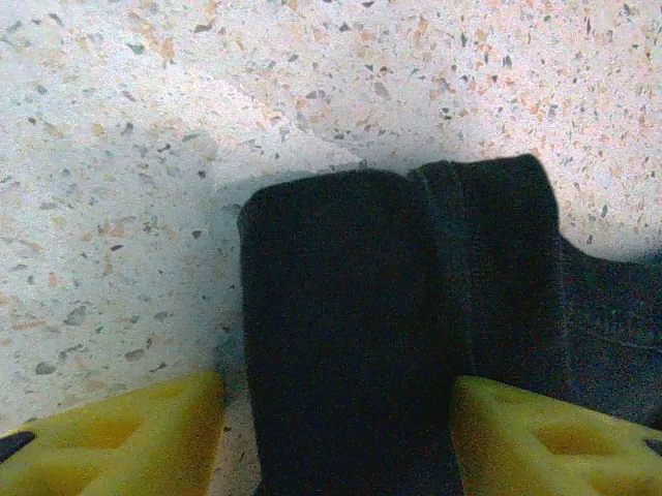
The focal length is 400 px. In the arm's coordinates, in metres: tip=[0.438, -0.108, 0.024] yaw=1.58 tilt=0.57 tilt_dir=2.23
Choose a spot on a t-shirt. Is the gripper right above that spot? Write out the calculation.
T-shirt: at (341, 310)
Spot straight below the gripper: (336, 395)
Error right in the image ≈ 0.000 m
Error up in the image ≈ 0.021 m
Image right, in the arm's axes = (cos(yaw), sin(yaw)) = (cos(1.58), sin(1.58)) = (-0.009, 1.000)
Image up, in the arm's axes = (-sin(yaw), cos(yaw)) = (-1.000, -0.009)
Move = error right × image right + error up × image up = 0.000 × (-0.009, 1.000) + 0.021 × (-1.000, -0.009) = (-0.021, 0.000) m
Target = tip + move = (0.438, -0.108) + (-0.021, 0.000) = (0.417, -0.108) m
Distance to move = √((-0.021)² + 0.000²) = 0.021 m
Lined up (within 0.02 m)? 0.021 ≥ 0.02, so no
